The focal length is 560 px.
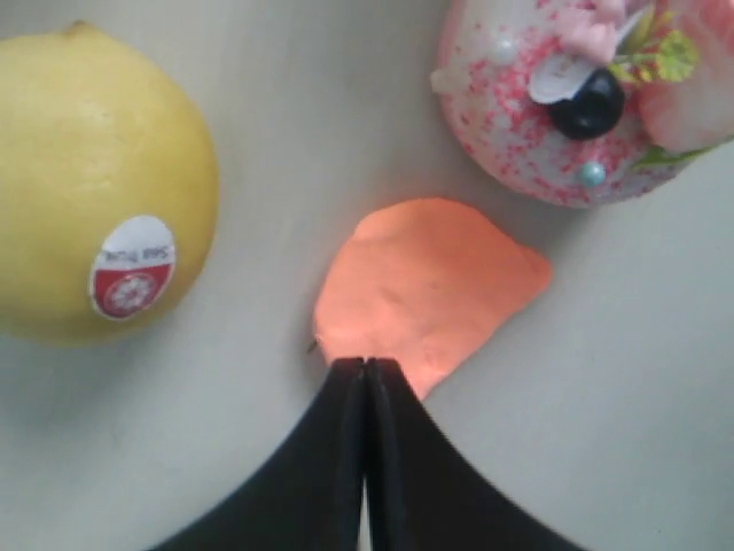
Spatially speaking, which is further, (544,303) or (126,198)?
(544,303)

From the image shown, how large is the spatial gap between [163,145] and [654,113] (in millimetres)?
101

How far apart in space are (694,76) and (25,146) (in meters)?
0.126

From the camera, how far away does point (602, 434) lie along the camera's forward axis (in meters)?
0.199

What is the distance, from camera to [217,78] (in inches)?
5.95

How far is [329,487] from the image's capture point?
0.071 meters

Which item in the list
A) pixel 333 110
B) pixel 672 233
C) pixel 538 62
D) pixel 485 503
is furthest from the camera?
pixel 672 233

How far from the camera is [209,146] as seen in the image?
5.10 inches

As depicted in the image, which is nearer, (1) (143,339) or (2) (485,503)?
(2) (485,503)

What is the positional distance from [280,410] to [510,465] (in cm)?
8.3

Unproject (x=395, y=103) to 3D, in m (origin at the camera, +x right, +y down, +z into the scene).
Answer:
(0.008, -0.041, 0.158)

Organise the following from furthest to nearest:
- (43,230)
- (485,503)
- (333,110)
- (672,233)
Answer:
1. (672,233)
2. (333,110)
3. (43,230)
4. (485,503)

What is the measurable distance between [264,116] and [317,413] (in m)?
0.092

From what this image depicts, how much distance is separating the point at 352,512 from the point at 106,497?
0.151 meters

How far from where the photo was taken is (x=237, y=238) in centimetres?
16.4

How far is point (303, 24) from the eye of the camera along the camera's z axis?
0.491ft

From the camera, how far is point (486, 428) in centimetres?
19.3

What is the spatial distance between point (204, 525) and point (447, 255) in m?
0.113

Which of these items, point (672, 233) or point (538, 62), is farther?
point (672, 233)

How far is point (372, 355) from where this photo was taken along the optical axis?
167mm

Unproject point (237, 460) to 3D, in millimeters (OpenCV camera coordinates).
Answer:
(-41, 69, 185)

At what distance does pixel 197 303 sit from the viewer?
0.168m

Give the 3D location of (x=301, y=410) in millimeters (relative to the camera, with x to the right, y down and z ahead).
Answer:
(-21, 52, 183)
